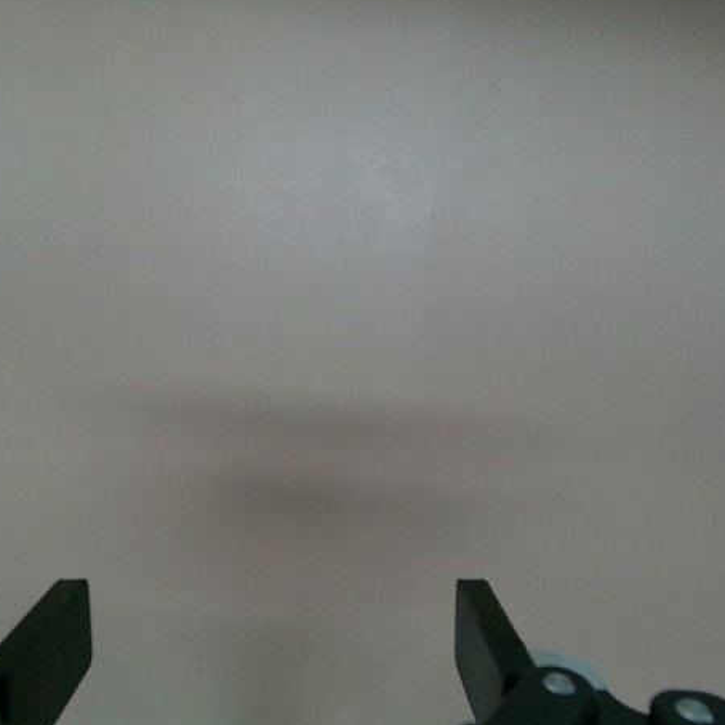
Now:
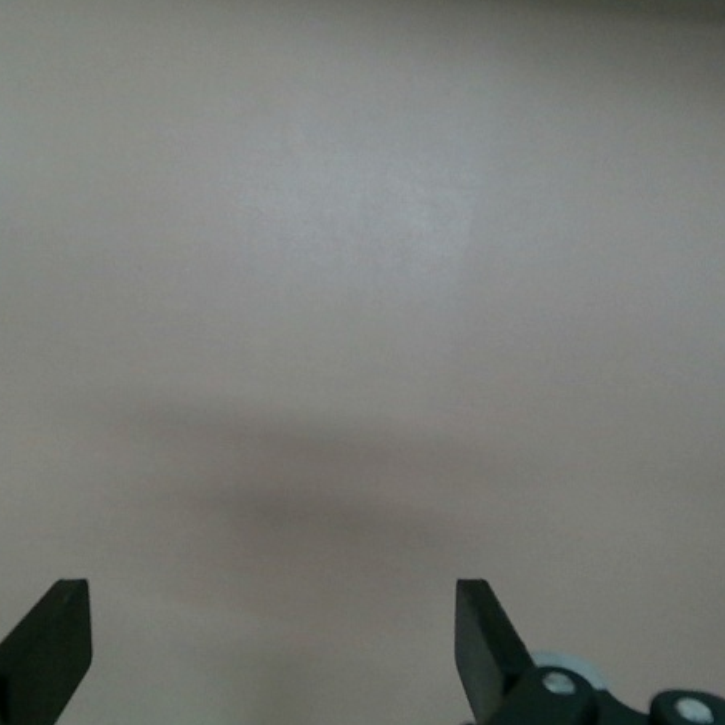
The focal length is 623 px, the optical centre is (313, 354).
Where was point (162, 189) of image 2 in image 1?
[116, 175]
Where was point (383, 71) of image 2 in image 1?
[334, 35]
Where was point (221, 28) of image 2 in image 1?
[164, 2]
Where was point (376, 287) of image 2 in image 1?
[343, 260]
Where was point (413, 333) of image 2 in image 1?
[384, 306]
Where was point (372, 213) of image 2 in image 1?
[332, 185]
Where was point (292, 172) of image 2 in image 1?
[247, 147]
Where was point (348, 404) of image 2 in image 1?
[321, 382]
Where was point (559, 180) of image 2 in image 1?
[523, 136]
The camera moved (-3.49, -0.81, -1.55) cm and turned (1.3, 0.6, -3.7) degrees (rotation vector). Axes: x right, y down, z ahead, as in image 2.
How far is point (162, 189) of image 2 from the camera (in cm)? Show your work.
In image 1: (116, 175)
Lens distortion: small
Without the rotation = (116, 175) rotated by (-1.3, -0.6, 3.7) degrees = (122, 177)
Shift in x = 122 - 162 = -40 px
Pixels from centre = 122 - 313 = -191 px
Depth = (focal length * move right - pixels from centre * move ahead) / shift = (623 * (-3.49) - (-191) * (-1.55)) / (-40) = (-2174.27 - 296.05) / (-40) = -2470.32 / (-40) = 61.8 cm
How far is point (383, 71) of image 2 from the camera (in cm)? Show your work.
In image 1: (334, 35)
Lens distortion: small
Without the rotation = (334, 35) rotated by (-1.3, -0.6, 3.7) degrees = (347, 55)
Shift in x = 347 - 383 = -36 px
Pixels from centre = 347 - 313 = 34 px
Depth = (focal length * move right - pixels from centre * move ahead) / shift = (623 * (-3.49) - 34 * (-1.55)) / (-36) = (-2174.27 - (-52.7)) / (-36) = -2121.57 / (-36) = 58.9 cm
